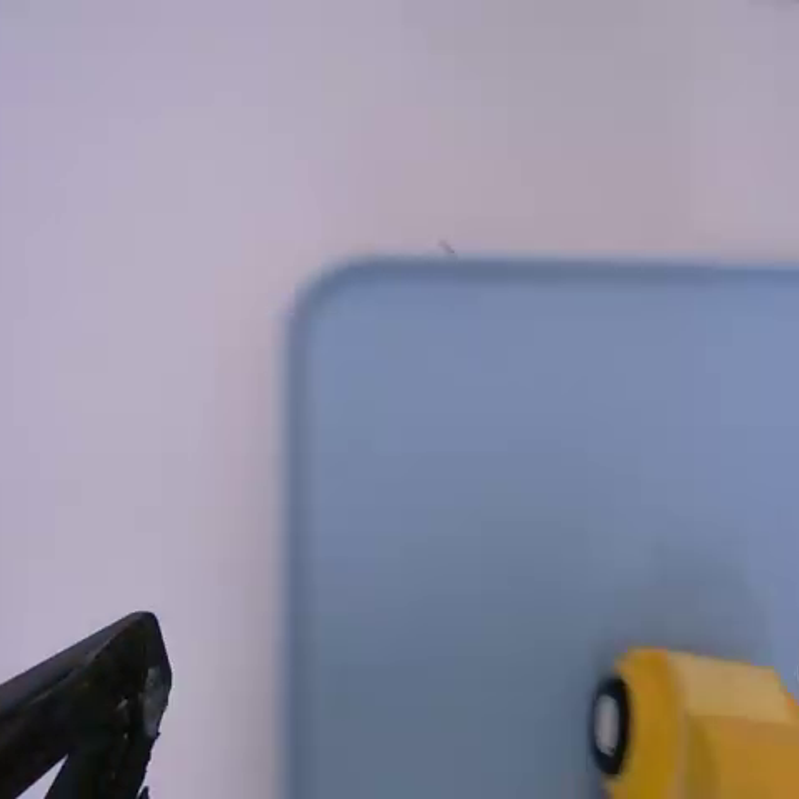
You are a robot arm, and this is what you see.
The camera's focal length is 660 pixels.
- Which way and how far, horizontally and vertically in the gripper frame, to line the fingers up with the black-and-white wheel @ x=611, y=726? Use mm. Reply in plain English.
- To line the gripper up with the black-and-white wheel @ x=611, y=726 in its own frame, it should move 37 mm to the right and 97 mm down.
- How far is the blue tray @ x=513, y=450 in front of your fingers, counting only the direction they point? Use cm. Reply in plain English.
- The approach-axis offset between the TCP and the blue tray @ x=513, y=450 is 13.7 cm.
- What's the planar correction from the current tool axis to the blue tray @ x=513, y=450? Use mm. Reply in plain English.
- The sideways and vertical offset from the gripper's axis to the blue tray @ x=513, y=450 is 10 mm to the right and 45 mm down.
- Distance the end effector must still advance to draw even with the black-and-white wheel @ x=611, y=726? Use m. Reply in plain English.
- The remaining forward travel before the fingers are even with the black-and-white wheel @ x=611, y=726 is 0.062 m.
